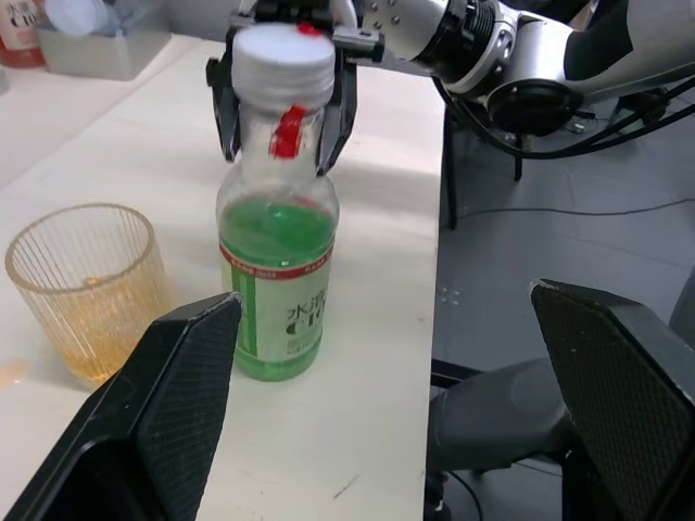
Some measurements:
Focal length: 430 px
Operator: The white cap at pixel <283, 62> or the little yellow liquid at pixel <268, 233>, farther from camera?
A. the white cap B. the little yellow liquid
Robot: B
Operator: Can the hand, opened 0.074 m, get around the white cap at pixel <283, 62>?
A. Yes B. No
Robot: A
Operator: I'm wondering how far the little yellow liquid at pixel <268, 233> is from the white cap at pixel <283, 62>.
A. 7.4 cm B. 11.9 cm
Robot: A
